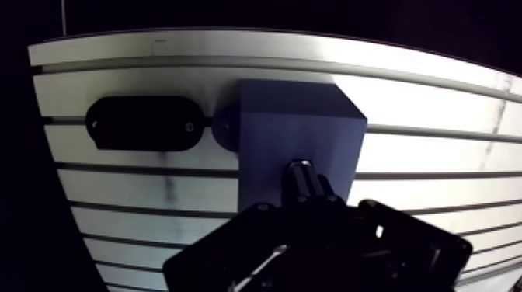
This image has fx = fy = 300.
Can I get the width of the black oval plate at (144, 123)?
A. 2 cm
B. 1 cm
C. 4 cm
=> C
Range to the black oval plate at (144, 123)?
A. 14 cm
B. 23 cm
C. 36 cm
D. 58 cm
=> B
